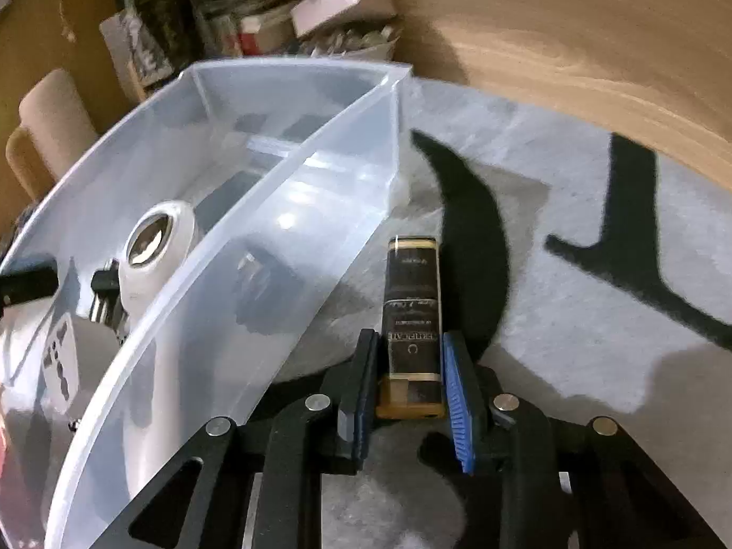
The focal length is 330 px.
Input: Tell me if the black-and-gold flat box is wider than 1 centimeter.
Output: yes
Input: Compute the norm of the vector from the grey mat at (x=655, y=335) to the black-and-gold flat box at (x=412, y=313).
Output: 12.0 centimeters
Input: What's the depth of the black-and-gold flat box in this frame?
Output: 12.1 centimeters
